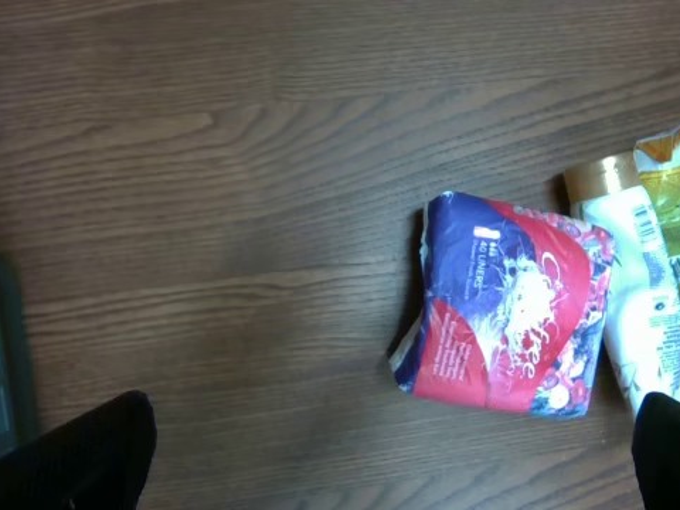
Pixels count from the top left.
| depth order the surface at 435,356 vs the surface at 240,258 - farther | the surface at 240,258 |
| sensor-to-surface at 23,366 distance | 0.331 meters |
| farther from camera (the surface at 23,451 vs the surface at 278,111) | the surface at 278,111 |
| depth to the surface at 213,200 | 0.345 meters |
